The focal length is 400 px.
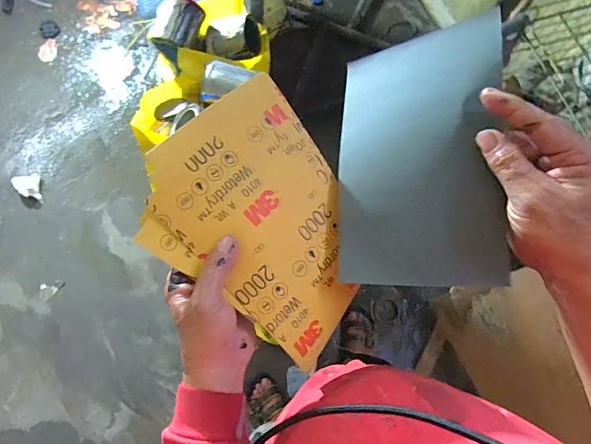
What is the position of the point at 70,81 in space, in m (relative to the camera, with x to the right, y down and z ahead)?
(-0.912, -0.568, 1.525)

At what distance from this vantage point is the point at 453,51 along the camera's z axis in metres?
0.363

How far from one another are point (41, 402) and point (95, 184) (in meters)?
0.744

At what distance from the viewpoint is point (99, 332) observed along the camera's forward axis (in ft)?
4.152

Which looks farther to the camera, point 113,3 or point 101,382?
point 113,3

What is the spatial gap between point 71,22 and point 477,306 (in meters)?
1.877

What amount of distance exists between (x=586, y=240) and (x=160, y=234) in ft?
1.099

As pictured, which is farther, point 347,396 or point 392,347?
point 392,347

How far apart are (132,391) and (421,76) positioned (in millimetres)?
1271

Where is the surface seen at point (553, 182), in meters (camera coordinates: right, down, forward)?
(0.184, -0.028, 0.314)

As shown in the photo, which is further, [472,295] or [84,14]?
[84,14]

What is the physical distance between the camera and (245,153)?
37.7cm

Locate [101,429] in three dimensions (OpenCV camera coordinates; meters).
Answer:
(-0.613, 0.652, 1.199)

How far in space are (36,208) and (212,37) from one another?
0.936 meters

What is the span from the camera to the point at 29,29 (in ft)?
5.136

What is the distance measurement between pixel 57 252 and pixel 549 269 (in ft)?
4.727

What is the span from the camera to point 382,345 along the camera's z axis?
137.3 centimetres

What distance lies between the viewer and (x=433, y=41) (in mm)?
375

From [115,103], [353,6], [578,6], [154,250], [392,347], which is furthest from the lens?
[353,6]

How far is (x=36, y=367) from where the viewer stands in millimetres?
1206

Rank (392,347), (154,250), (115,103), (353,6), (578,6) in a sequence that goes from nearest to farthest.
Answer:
(154,250) → (578,6) → (392,347) → (115,103) → (353,6)

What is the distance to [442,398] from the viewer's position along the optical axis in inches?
13.81

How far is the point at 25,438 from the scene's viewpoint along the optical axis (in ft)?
3.739
